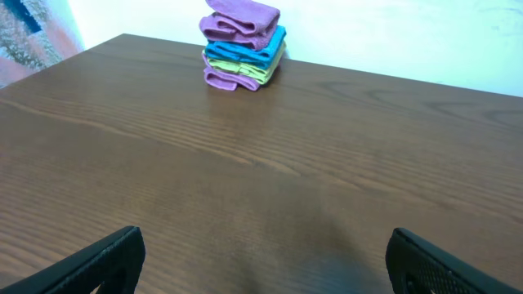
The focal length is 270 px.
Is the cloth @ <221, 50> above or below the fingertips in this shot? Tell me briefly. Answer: The cloth @ <221, 50> appears above the fingertips in the shot.
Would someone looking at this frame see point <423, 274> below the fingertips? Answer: Yes.
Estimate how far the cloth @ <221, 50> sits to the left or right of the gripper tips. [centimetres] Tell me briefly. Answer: From here, 7.2 centimetres to the left.
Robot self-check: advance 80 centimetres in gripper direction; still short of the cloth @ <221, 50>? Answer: No.
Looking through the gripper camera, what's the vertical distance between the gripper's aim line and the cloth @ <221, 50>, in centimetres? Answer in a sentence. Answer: That's 2.3 centimetres up, gripper frame.
